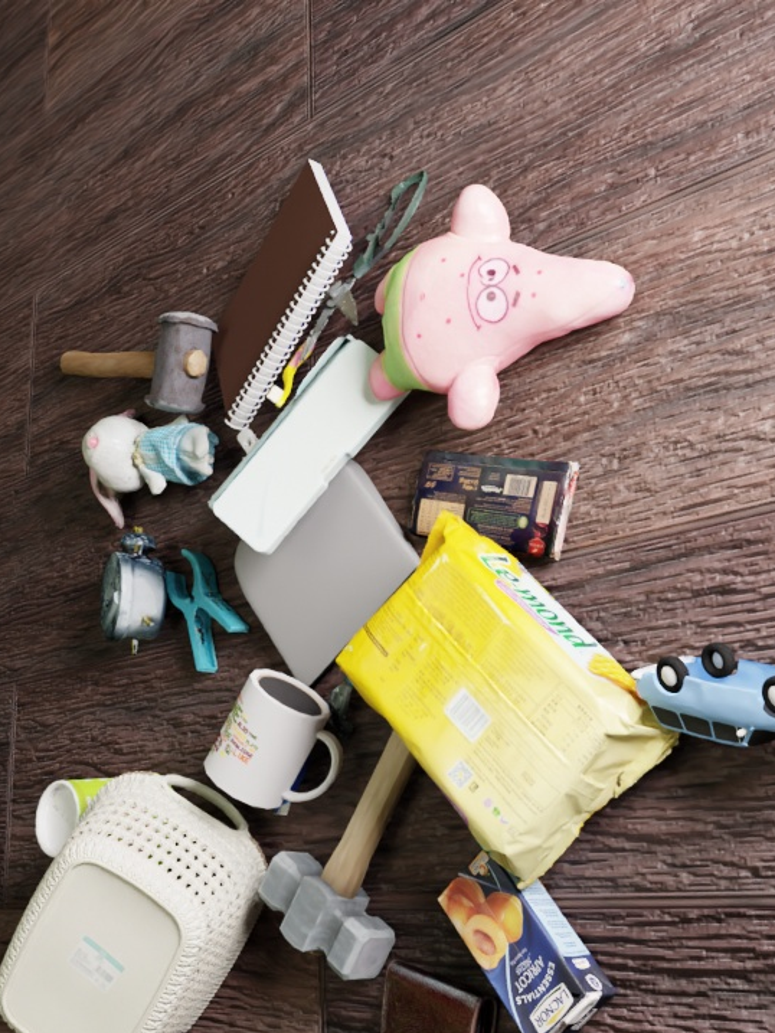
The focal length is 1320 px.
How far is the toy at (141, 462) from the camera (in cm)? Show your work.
Edge pixels: (94, 496), (209, 429)
Real span across the view ≈ 13.5 cm
Span in the image = √((209 - 94)² + (496 - 429)²) = 133 px
Distance = focal length · real span / span in the image = 1320 · 13.5 / 133 = 134.0 cm
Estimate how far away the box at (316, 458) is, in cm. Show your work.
Edge pixels: (377, 354), (230, 530)
Real span across the view ≈ 20.1 cm
Span in the image = √((377 - 230)² + (530 - 354)²) = 229 px
Distance = focal length · real span / span in the image = 1320 · 20.1 / 229 = 115.9 cm
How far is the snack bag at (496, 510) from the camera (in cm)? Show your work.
Edge pixels: (416, 488), (570, 513)
Real span across the view ≈ 12.3 cm
Span in the image = √((570 - 416)² + (513 - 488)²) = 156 px
Distance = focal length · real span / span in the image = 1320 · 12.3 / 156 = 104.1 cm
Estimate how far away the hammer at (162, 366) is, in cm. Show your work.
Edge pixels: (59, 363), (212, 363)
Real span across the view ≈ 16.3 cm
Span in the image = 212 - 59 = 153 px
Distance = focal length · real span / span in the image = 1320 · 16.3 / 153 = 140.6 cm
